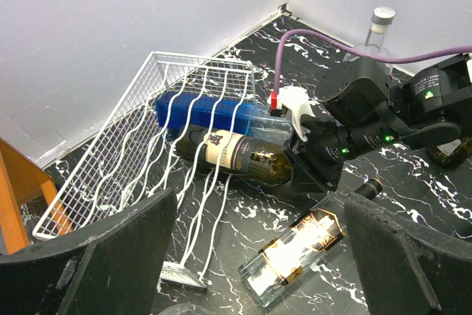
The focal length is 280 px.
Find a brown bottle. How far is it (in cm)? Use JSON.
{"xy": [254, 160], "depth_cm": 46.1}
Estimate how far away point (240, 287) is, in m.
0.449
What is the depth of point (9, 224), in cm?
34.4
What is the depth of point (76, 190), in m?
0.549
